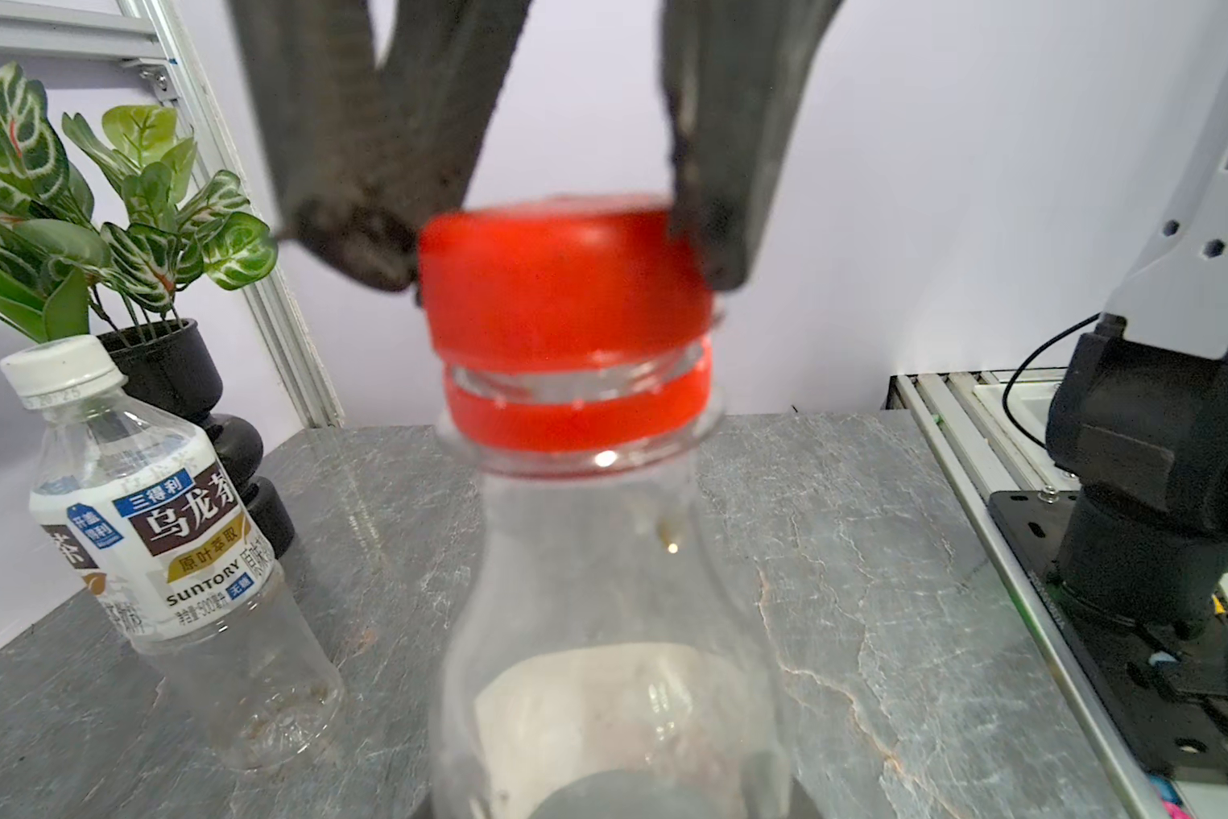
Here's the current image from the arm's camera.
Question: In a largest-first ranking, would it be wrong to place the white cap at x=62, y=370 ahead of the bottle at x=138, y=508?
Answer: Yes

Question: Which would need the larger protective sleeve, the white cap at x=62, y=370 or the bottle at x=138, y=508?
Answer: The bottle

